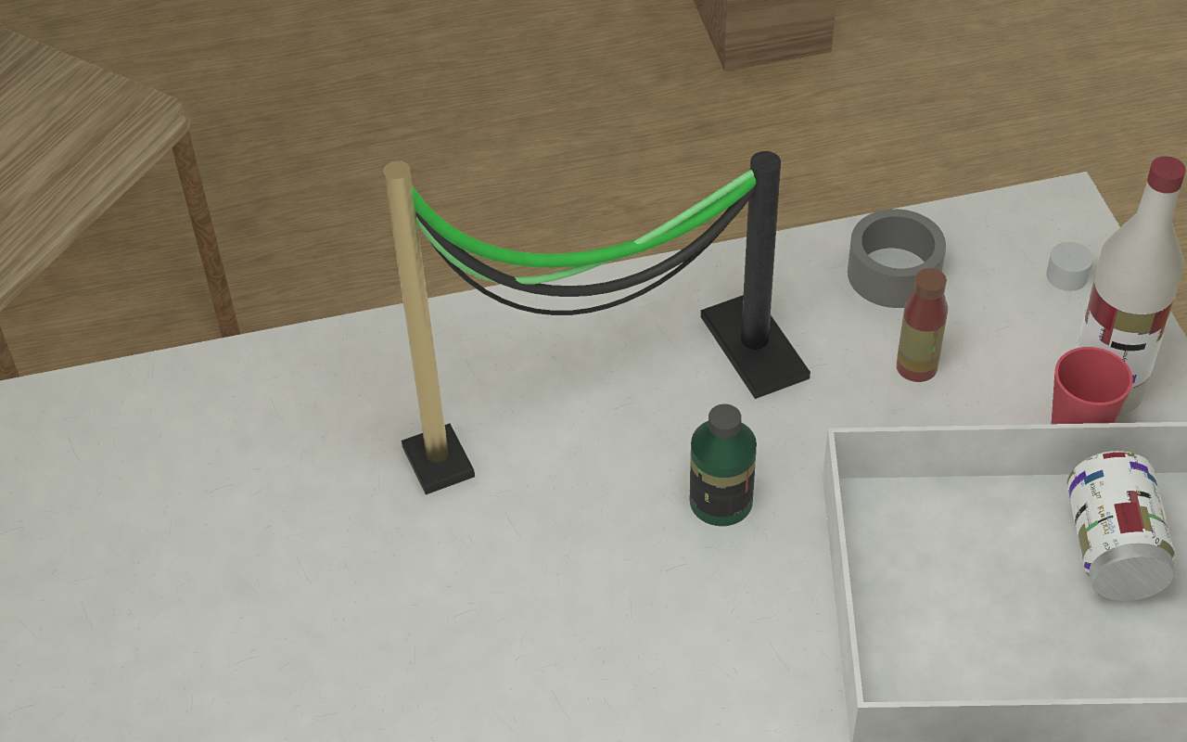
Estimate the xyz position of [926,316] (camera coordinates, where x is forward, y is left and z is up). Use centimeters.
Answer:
(182.9, -32.4, 5.3)

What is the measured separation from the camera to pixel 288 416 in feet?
6.206

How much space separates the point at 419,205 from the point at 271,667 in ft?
1.475

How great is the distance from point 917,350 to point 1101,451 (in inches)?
8.00

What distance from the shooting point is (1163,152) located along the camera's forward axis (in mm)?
3048

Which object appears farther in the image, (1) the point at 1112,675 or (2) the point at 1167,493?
(2) the point at 1167,493

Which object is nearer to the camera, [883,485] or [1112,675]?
[1112,675]

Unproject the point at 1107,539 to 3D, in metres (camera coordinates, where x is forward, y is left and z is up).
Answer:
(1.679, -0.459, -0.150)

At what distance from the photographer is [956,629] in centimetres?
170.6

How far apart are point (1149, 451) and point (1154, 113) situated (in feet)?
4.814

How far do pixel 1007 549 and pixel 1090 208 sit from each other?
47.9 cm

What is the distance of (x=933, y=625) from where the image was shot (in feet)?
5.608

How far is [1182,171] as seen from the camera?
5.442 feet

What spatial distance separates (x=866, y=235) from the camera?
1.987 m

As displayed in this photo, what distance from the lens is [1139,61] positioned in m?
3.195

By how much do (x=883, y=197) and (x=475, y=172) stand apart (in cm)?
65.9

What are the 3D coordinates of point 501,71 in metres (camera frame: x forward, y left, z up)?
(3.218, 0.158, 0.512)

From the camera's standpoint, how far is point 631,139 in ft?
10.170

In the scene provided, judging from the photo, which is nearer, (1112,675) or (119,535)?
(1112,675)

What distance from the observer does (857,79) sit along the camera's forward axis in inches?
125.32

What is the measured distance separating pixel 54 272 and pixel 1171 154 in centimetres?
179.3
